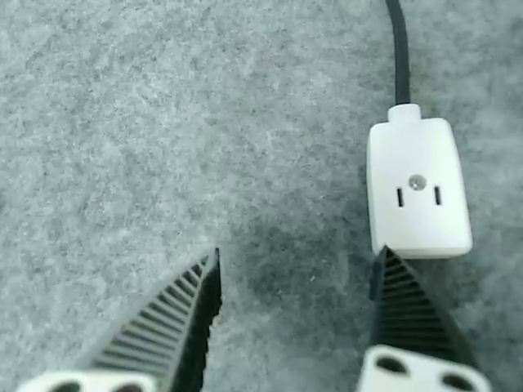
camera range to the plug near (418,211) (inches) = 4.8
